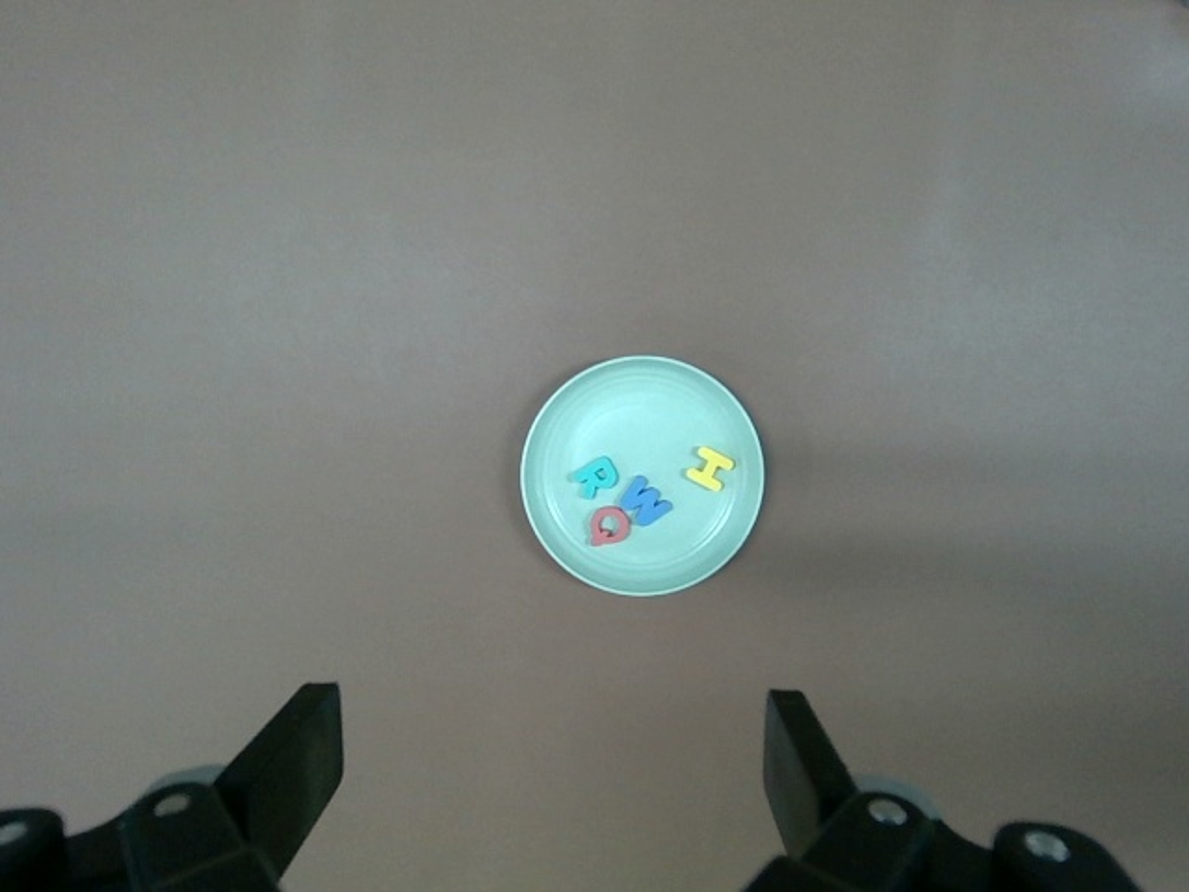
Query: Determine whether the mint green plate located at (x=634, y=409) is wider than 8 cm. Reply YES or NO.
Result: YES
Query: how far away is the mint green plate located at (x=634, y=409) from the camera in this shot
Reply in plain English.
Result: Around 60.9 cm.
